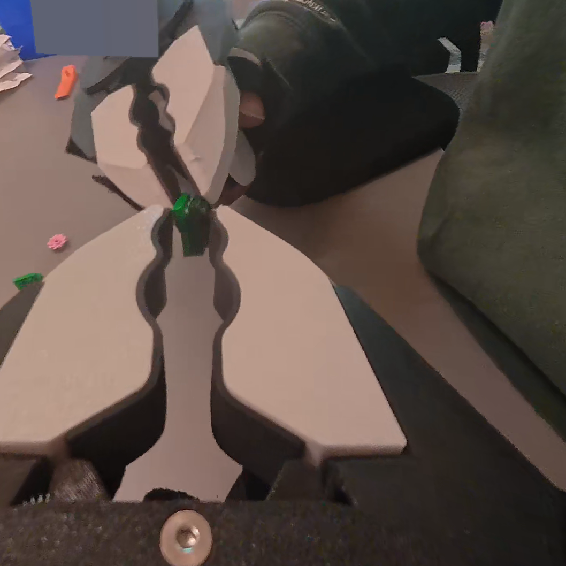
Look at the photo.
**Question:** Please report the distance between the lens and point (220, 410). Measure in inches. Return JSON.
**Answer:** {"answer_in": 2.9}

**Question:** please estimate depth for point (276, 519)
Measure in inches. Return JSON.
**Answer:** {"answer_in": 2.2}

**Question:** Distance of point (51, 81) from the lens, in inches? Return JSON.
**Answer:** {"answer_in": 19.2}

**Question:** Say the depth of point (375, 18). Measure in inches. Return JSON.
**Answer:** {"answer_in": 12.7}

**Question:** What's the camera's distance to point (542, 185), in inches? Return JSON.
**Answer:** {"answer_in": 8.1}

